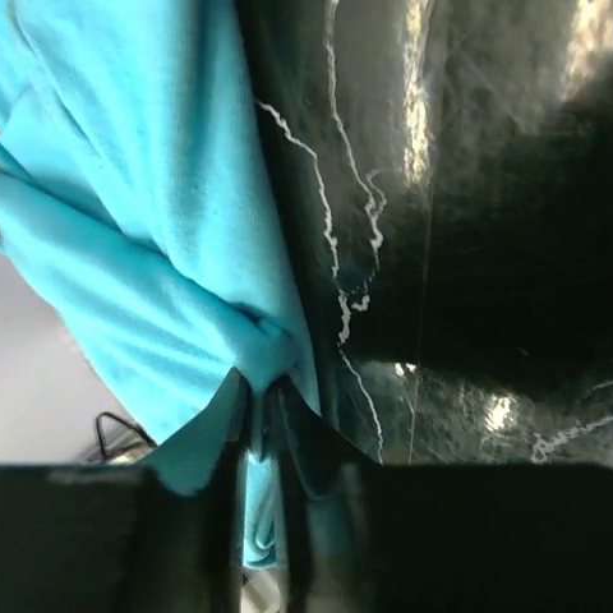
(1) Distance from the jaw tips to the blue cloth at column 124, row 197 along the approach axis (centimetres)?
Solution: 4.0 cm more.
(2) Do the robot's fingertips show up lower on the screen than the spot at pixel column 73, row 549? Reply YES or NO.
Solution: NO.
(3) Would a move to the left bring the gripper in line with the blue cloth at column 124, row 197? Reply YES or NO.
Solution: YES.
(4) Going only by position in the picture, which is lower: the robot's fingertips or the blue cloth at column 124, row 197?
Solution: The robot's fingertips are lower in the picture.
